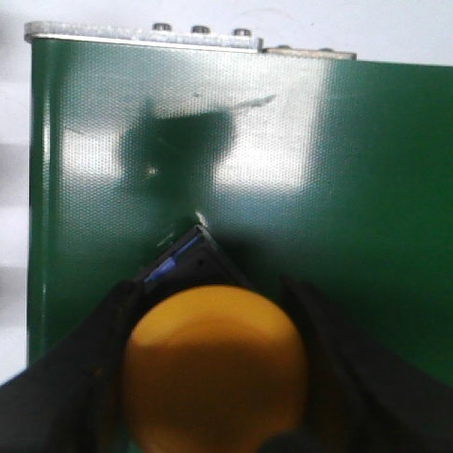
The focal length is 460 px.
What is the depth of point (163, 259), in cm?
13.6
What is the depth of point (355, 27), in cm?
22.4
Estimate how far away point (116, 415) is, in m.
0.094
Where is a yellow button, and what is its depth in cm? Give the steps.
Position in the image: (215, 363)
Endpoints: (123, 369), (307, 369)
Apparent size = 307 - 123 = 184 px
Real size ≈ 3.9 cm
Depth = focal length * real size / apparent size = 460 * 3.9 / 184 = 9.8 cm
